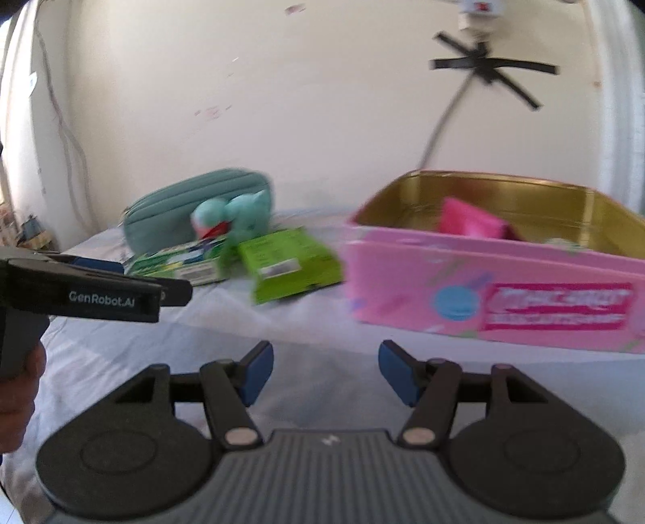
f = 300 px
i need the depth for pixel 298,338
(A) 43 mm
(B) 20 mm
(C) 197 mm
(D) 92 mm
C
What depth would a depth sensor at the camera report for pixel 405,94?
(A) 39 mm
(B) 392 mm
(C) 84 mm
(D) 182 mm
B
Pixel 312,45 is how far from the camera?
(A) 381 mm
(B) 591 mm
A
